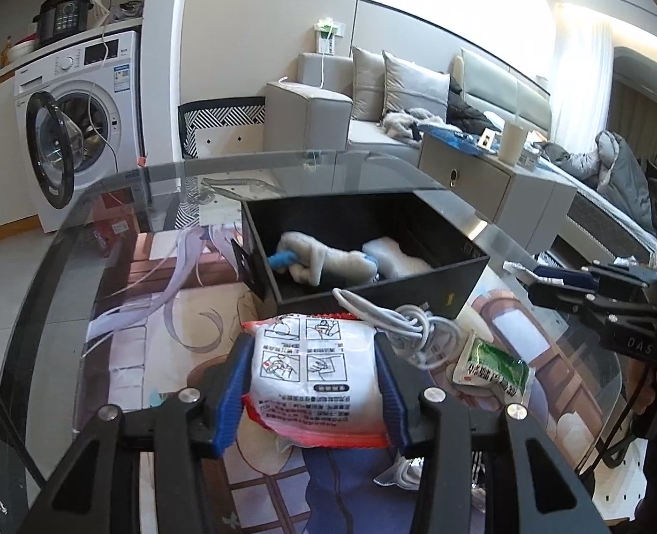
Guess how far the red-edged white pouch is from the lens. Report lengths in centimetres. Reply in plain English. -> The photo places the red-edged white pouch at a depth of 9.9 centimetres.
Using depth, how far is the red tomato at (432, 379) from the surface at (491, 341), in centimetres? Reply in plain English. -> I don't see any red tomato in this image.
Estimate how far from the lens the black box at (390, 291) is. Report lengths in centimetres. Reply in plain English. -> The camera is separated from the black box at (390, 291) by 17.8 centimetres.
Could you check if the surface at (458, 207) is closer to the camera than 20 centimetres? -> no
